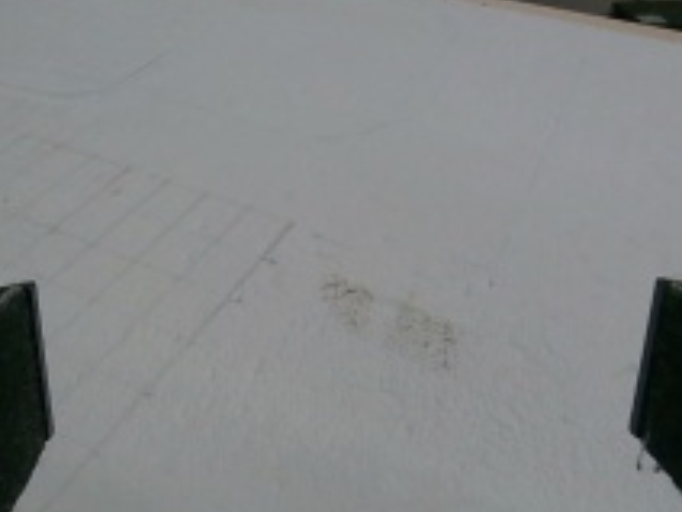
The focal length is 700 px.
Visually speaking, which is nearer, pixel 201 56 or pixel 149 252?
pixel 149 252

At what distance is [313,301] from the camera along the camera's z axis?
0.237m

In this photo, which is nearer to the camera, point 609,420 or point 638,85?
point 609,420

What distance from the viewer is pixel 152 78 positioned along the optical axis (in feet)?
1.168

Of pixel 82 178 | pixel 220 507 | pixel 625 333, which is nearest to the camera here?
pixel 220 507

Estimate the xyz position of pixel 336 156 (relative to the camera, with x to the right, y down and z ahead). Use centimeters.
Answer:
(-0.3, -4.3, 31.0)

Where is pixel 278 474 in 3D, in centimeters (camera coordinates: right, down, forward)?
(-1.7, 5.9, 18.4)

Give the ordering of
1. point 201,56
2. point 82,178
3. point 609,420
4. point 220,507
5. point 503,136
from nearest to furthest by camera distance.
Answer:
point 220,507
point 609,420
point 82,178
point 503,136
point 201,56

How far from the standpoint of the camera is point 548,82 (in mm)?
376

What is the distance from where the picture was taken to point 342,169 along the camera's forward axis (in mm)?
301

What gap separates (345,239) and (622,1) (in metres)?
2.341

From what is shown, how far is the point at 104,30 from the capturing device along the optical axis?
0.400 m

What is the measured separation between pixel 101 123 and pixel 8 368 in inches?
10.15

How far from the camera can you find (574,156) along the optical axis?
321 mm

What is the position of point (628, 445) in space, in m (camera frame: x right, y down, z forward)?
(0.080, 0.053, 0.201)

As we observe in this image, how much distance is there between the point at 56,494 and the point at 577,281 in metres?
0.184

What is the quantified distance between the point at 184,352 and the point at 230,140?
12.9 centimetres

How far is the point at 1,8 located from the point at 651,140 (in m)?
0.376

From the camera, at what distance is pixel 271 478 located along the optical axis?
18.3cm

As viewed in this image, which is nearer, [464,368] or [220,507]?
[220,507]

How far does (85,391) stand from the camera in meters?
0.200

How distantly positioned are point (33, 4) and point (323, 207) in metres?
0.275

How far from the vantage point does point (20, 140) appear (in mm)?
304
